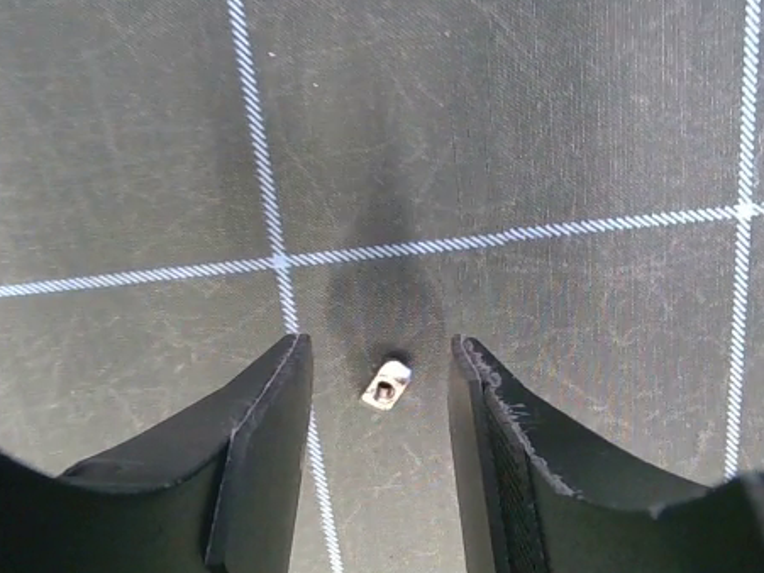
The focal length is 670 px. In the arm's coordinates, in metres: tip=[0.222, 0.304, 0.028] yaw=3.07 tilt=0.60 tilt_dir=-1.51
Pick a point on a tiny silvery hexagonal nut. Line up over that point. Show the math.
Tiny silvery hexagonal nut: at (390, 382)
Spot straight below the gripper: (385, 334)
Gap right in the image ≈ 0.002 m
Gap up in the image ≈ -0.011 m
Image right, in the arm's axes = (cos(yaw), sin(yaw)) = (cos(3.07), sin(3.07)) = (-0.997, 0.072)
Image up, in the arm's axes = (-sin(yaw), cos(yaw)) = (-0.072, -0.997)
Move = gap right × image right + gap up × image up = 0.002 × (-0.997, 0.072) + (-0.011) × (-0.072, -0.997) = (-0.001, 0.011) m
Target = tip + move = (0.222, 0.304) + (-0.001, 0.011) = (0.221, 0.315) m
Distance to move = √((-0.001)² + 0.011²) = 0.011 m
Already lined up (within 0.02 m)? 0.011 < 0.02, so yes
